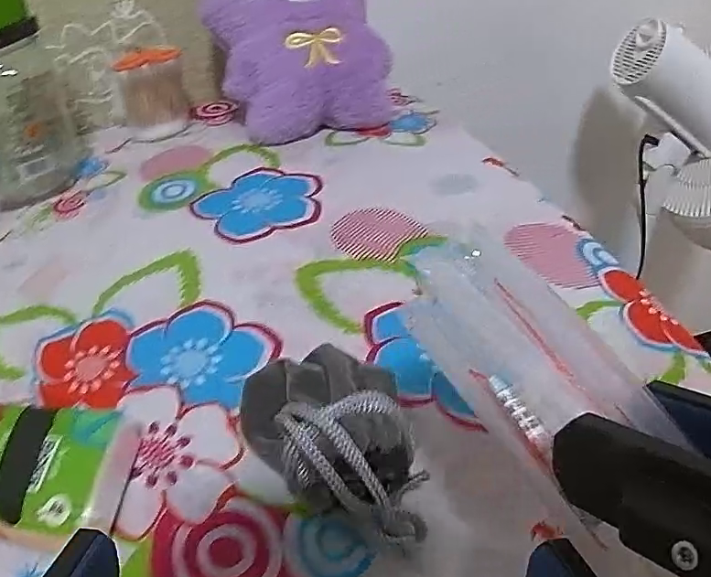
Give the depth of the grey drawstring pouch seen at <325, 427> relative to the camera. 16.4 cm
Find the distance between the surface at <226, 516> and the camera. 17.7 cm
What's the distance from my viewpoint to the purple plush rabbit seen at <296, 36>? 40.1 cm
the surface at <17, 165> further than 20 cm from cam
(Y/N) Y
